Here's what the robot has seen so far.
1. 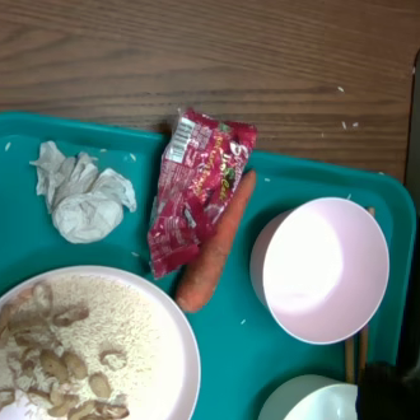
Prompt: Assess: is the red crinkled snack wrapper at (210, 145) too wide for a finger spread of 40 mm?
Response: yes

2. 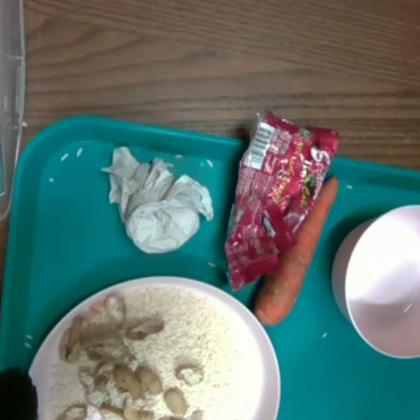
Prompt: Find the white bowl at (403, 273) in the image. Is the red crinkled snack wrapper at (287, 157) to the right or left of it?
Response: left

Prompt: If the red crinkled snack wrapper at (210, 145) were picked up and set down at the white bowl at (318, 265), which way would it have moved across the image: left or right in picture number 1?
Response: right

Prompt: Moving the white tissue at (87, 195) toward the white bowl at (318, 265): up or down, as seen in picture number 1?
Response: down

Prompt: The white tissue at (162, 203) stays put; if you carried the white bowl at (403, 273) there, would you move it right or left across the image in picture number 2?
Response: left

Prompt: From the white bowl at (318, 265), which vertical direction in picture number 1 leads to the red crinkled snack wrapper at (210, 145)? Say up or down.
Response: up

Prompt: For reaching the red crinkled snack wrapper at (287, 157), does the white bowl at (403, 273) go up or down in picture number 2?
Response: up

